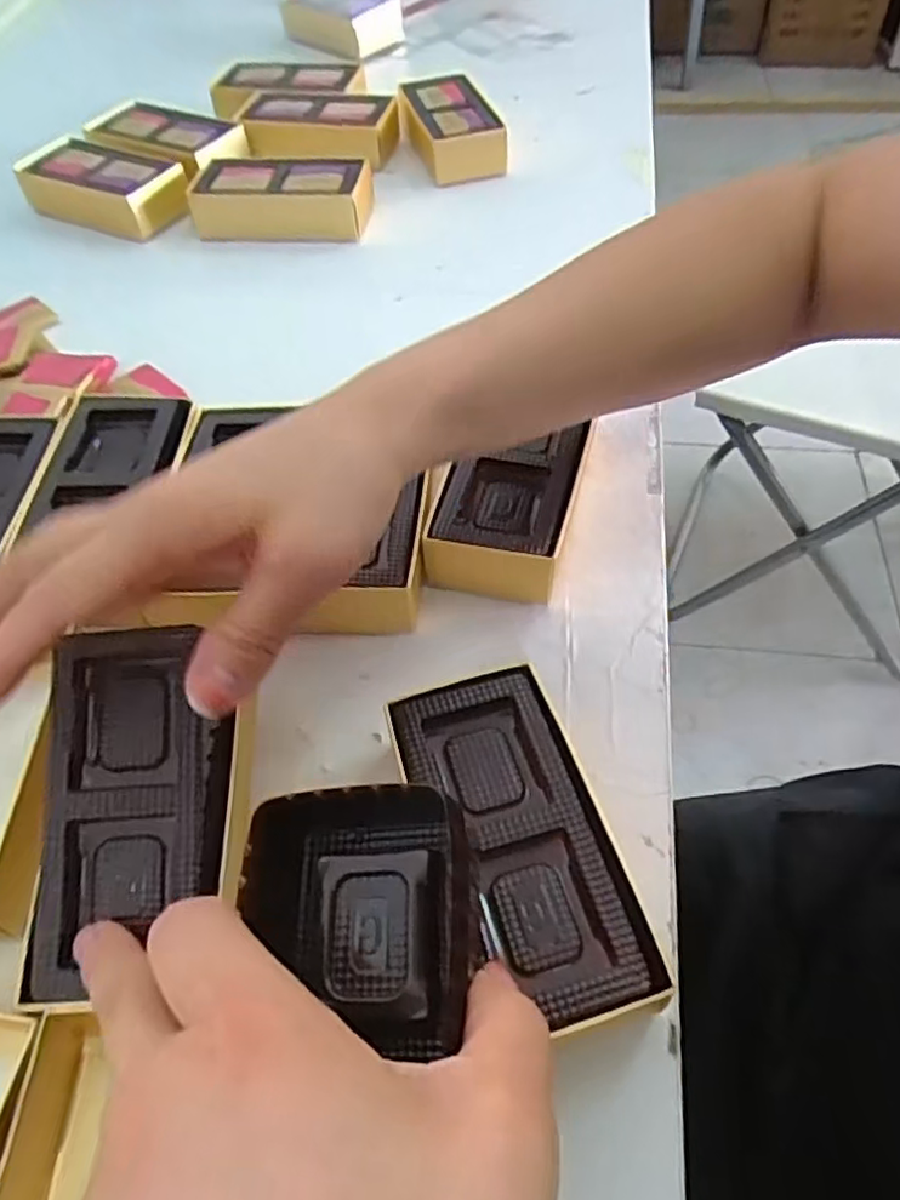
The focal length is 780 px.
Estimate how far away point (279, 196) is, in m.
0.516
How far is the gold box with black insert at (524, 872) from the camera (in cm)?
25.6
